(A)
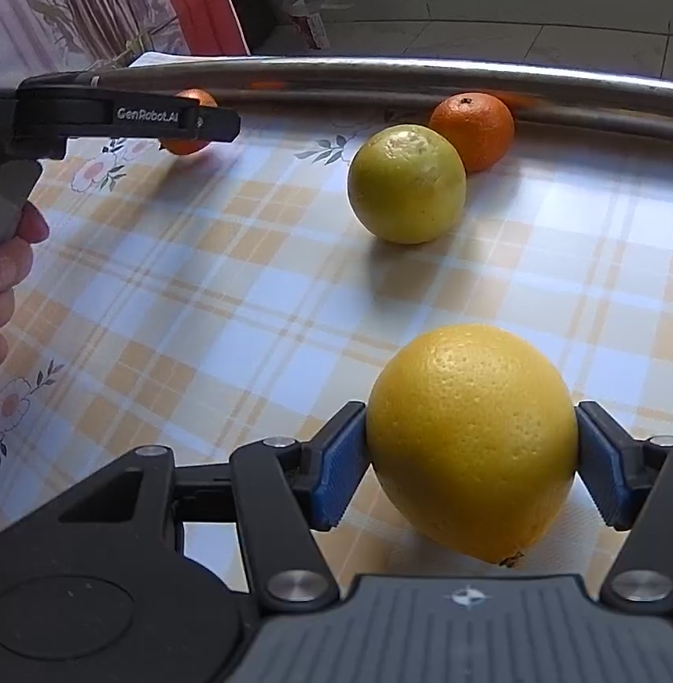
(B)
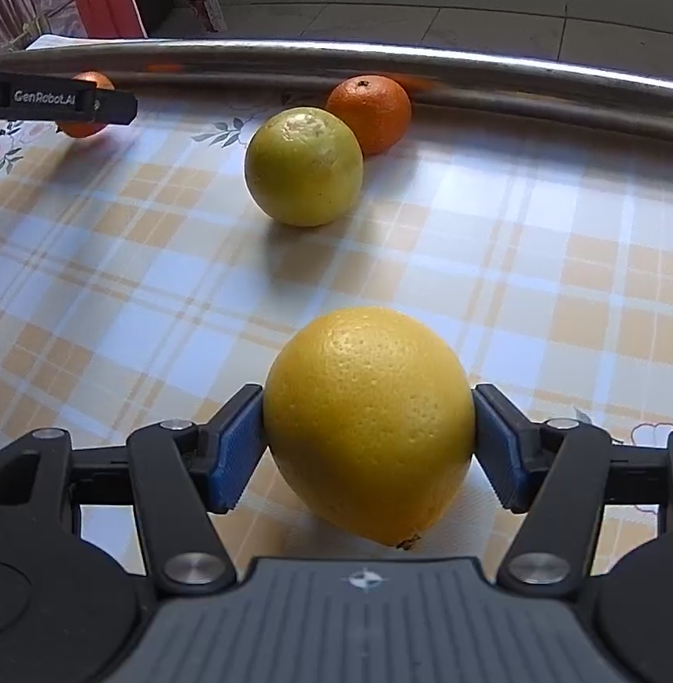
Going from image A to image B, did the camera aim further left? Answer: no
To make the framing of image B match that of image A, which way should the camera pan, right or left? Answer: left
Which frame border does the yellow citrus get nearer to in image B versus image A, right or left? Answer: left
